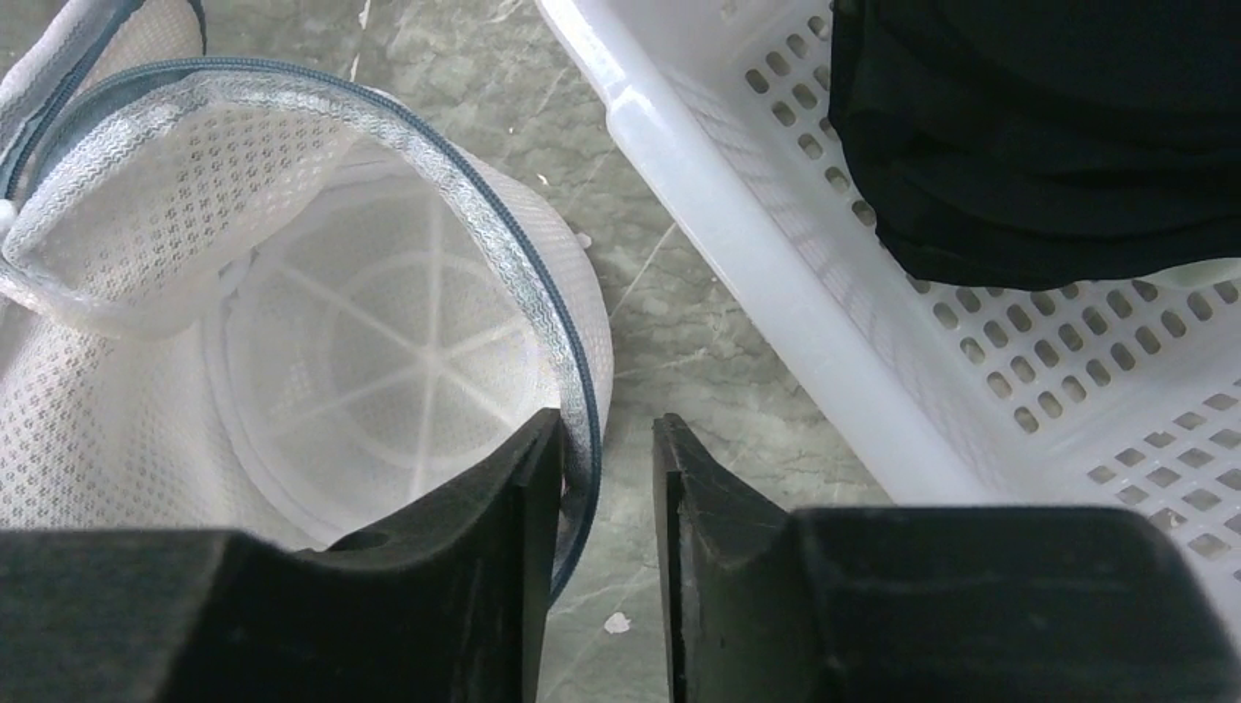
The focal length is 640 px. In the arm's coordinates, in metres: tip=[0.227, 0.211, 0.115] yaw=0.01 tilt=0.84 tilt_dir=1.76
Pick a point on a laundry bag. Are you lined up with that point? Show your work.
Laundry bag: pixel (303, 303)
Going straight down, the gripper lands at: (607, 428)
Gap right in the picture ≈ -0.111 m
Gap up in the picture ≈ 0.031 m
Picture right, in the arm's axes = (cos(yaw), sin(yaw)) = (cos(0.01), sin(0.01)) = (1.000, 0.010)
Picture up, in the arm's axes = (-sin(yaw), cos(yaw)) = (-0.010, 1.000)
Move = gap right * picture right + gap up * picture up = -0.111 * (1.000, 0.010) + 0.031 * (-0.010, 1.000) = (-0.111, 0.030) m
New position = tip + move = (0.227, 0.211) + (-0.111, 0.030) = (0.116, 0.241) m
Length of the move = sqrt((-0.111)^2 + 0.030^2) = 0.115 m
Lined up (within 0.02 m)? 0.115 >= 0.02, so no
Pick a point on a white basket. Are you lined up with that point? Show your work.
White basket: pixel (1006, 396)
Going straight down, the gripper lands at: (607, 428)
Gap right in the picture ≈ 0.123 m
Gap up in the picture ≈ -0.001 m
Picture right, in the arm's axes = (cos(yaw), sin(yaw)) = (cos(0.01), sin(0.01)) = (1.000, 0.010)
Picture up, in the arm's axes = (-sin(yaw), cos(yaw)) = (-0.010, 1.000)
Move = gap right * picture right + gap up * picture up = 0.123 * (1.000, 0.010) + (-0.001) * (-0.010, 1.000) = (0.123, 0.000) m
New position = tip + move = (0.227, 0.211) + (0.123, 0.000) = (0.350, 0.211) m
Length of the move = sqrt(0.123^2 + 0.000^2) = 0.123 m
Lined up (within 0.02 m)? 0.123 >= 0.02, so no
